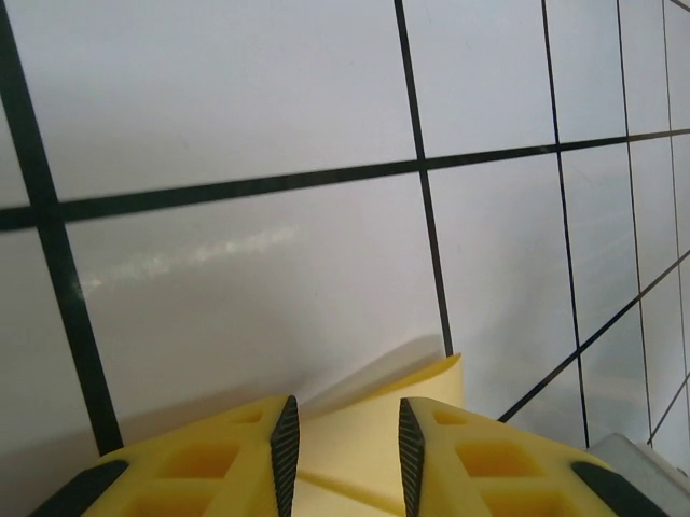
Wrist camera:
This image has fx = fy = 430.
Going by depth from the camera, is pixel (670, 36) the nearer one relative to pixel (318, 162)? Write 1 for yes and 0 for no. 0
In terms of depth, which comes first from the camera: pixel (402, 313) or pixel (482, 469)? Tell me briefly. Should be pixel (482, 469).
Which has the larger distance to the camera, pixel (298, 395) or pixel (485, 274)? Tell me briefly. Pixel (485, 274) lies farther out.
How far does the camera sit from pixel (360, 235)? [cm] Round it. Tell me briefly. Its depth is about 12 cm.
